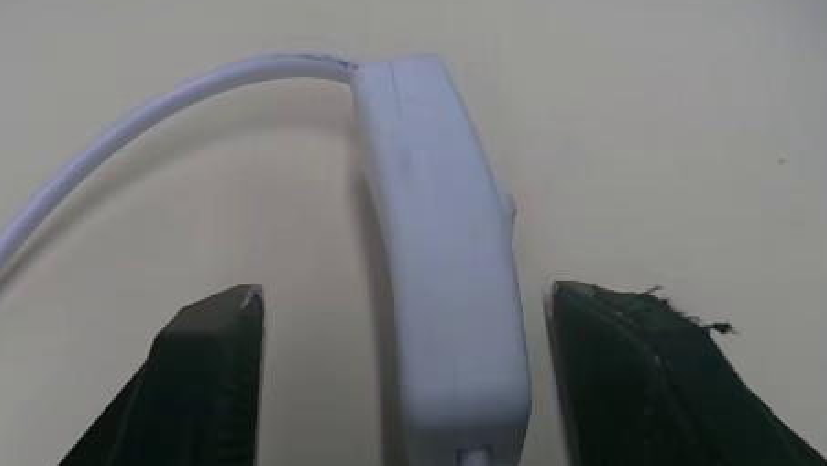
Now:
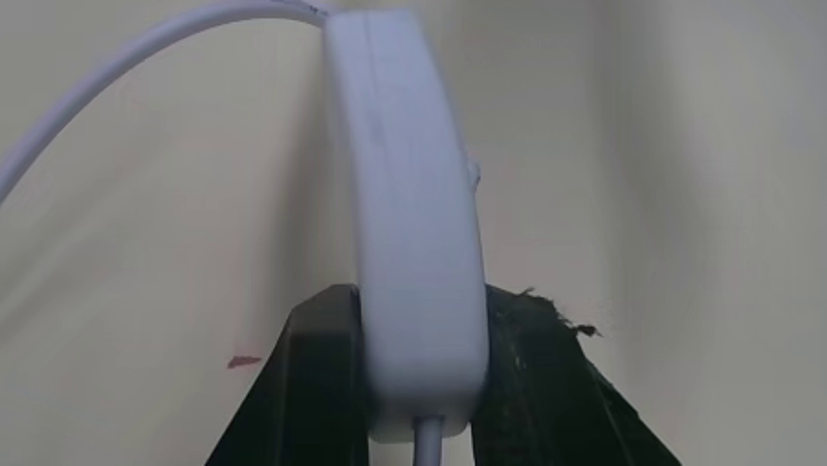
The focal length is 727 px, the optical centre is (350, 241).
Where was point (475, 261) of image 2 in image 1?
moved
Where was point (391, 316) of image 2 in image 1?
moved
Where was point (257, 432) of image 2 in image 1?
on the gripper
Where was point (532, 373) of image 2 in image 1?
on the gripper
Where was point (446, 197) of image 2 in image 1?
moved
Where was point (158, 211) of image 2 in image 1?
out of view
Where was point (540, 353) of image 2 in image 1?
on the gripper
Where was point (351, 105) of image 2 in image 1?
moved
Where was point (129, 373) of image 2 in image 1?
out of view
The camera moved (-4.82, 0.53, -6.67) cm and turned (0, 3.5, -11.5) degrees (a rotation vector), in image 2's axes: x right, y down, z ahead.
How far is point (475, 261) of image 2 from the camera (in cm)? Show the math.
In image 1: it moved, so can't triangulate
Estimated depth: about 7.9 cm
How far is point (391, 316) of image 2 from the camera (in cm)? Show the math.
In image 1: it moved, so can't triangulate
Estimated depth: about 7.6 cm
